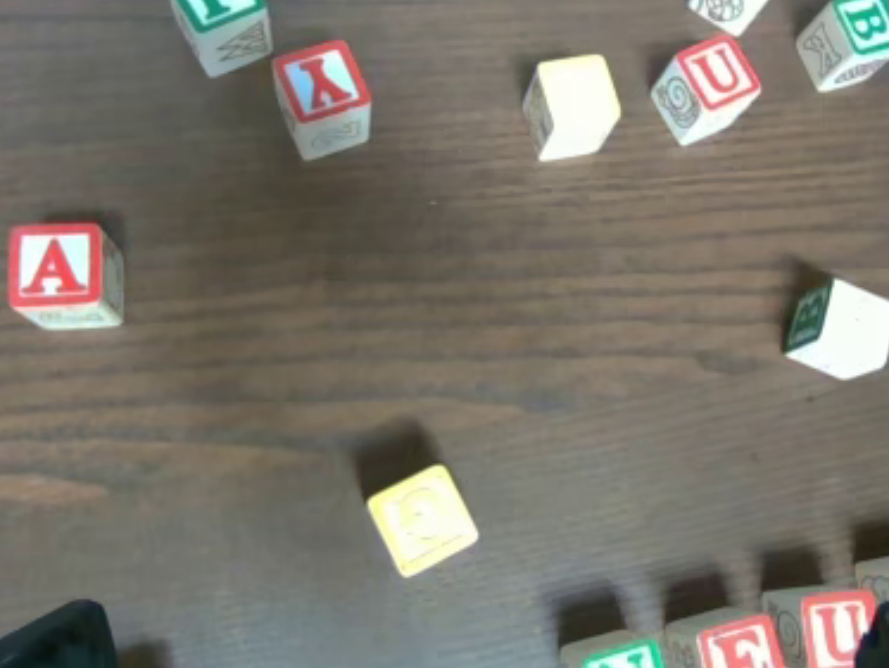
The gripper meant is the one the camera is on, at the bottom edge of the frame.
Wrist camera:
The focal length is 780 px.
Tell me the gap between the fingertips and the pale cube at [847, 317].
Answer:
10.7 in
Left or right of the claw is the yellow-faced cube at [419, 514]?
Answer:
left
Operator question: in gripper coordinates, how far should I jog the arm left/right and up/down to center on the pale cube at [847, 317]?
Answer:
5.9 in right / 1.8 in down
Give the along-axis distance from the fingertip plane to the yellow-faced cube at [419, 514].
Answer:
5.9 in
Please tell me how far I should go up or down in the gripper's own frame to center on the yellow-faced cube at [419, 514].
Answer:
3.6 in down
